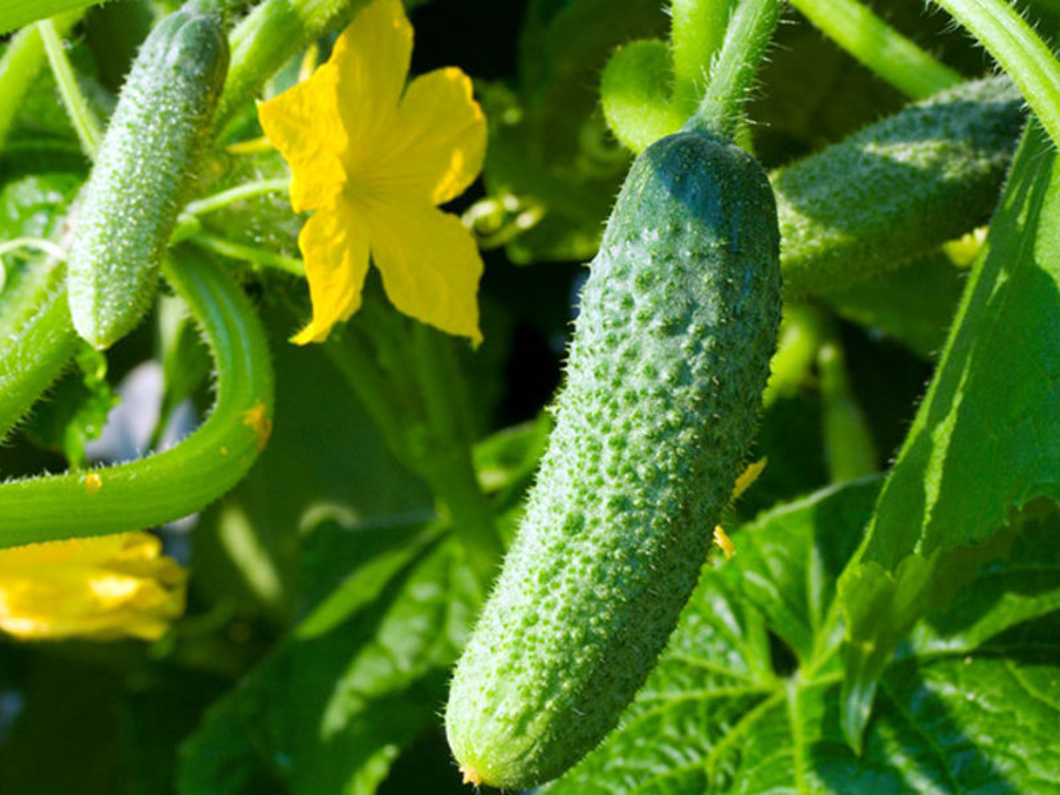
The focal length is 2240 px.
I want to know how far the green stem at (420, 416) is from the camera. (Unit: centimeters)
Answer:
Depth: 49.9 cm.
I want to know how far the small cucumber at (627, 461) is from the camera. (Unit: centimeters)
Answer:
Depth: 32.1 cm.
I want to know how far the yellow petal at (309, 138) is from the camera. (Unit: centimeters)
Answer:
Depth: 37.8 cm.
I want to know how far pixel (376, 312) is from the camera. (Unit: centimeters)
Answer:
Depth: 47.9 cm.
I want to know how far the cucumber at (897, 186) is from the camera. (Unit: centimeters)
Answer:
Depth: 39.3 cm.
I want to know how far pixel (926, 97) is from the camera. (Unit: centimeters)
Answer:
Depth: 40.9 cm.
